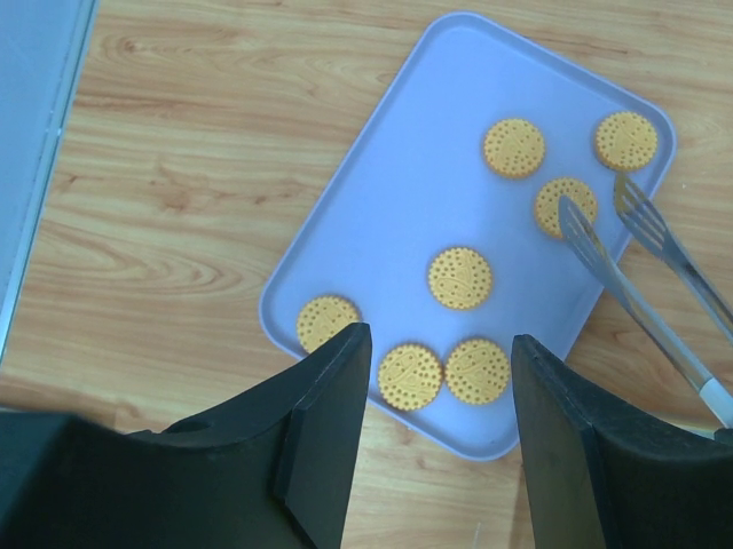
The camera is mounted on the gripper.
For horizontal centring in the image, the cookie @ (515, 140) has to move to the left.
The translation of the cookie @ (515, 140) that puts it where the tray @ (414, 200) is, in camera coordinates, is 8 cm to the left, 5 cm down and 0 cm forward.
